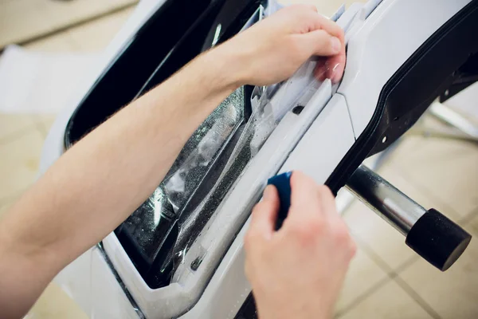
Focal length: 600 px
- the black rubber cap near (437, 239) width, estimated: 2.8 inches
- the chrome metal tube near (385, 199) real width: 1.7 inches
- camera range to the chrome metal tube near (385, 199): 32.3 inches
